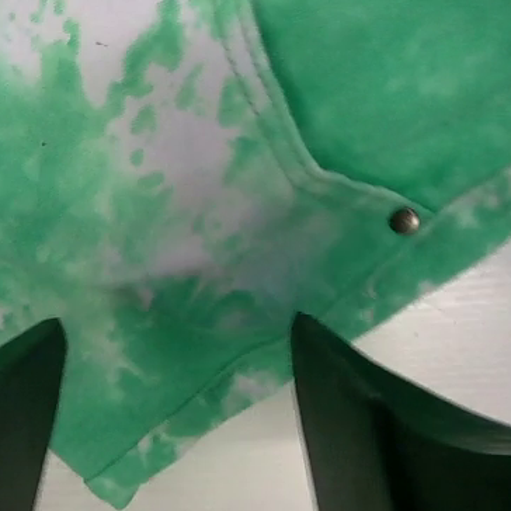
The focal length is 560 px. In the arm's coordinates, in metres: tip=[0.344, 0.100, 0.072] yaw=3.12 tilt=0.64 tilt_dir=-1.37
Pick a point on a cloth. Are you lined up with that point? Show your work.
Cloth: at (35, 118)
Going straight down, the gripper lands at: (190, 303)
Offset right in the picture ~ -0.039 m
Offset up in the picture ~ 0.055 m
Picture right, in the arm's axes = (cos(yaw), sin(yaw)) = (cos(3.12), sin(3.12)) = (-1.000, 0.022)
Picture up, in the arm's axes = (-sin(yaw), cos(yaw)) = (-0.022, -1.000)
Move = offset right * picture right + offset up * picture up = -0.039 * (-1.000, 0.022) + 0.055 * (-0.022, -1.000) = (0.038, -0.056) m
Target = tip + move = (0.344, 0.100) + (0.038, -0.056) = (0.382, 0.044) m
Length of the move = sqrt(0.038**2 + (-0.056)**2) = 0.068 m
Lined up (within 0.02 m)? 0.068 >= 0.02, so no
